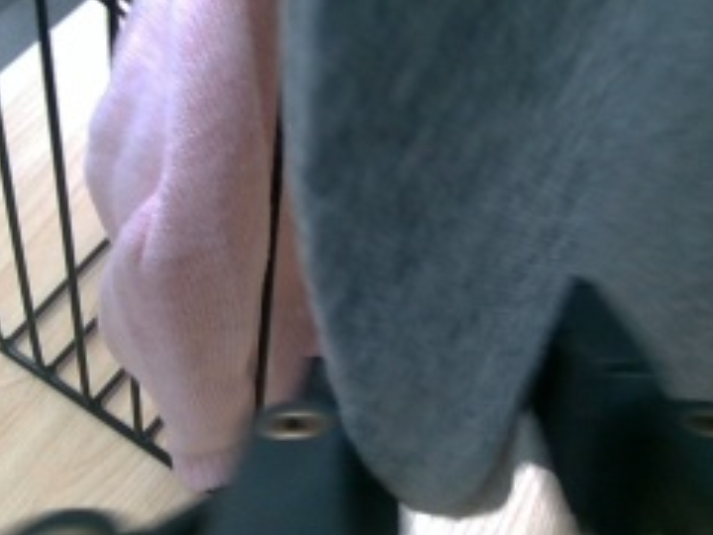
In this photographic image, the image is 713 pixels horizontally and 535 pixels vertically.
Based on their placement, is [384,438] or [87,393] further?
[87,393]

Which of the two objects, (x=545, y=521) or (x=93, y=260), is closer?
(x=545, y=521)

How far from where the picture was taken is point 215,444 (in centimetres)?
23.8

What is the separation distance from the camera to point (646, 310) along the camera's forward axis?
13.0 centimetres

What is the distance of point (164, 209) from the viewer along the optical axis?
158 mm

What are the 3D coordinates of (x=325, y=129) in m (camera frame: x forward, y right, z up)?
(0.067, -0.003, 0.014)

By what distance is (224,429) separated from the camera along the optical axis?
23.0cm

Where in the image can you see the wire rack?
(25, 153)

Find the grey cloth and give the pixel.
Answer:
(690, 182)

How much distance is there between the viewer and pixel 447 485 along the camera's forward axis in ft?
0.271

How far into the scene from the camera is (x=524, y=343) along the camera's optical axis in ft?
0.279

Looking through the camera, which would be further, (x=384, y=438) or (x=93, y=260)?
(x=93, y=260)

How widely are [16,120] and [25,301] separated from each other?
6.21 inches

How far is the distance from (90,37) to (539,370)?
0.458 m

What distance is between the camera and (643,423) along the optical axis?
7.1cm

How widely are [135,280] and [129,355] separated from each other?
0.130ft

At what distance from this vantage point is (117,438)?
0.292 meters

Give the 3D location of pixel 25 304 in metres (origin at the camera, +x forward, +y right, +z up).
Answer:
(0.318, -0.157, -0.018)

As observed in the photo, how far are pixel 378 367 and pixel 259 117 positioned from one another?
0.096m
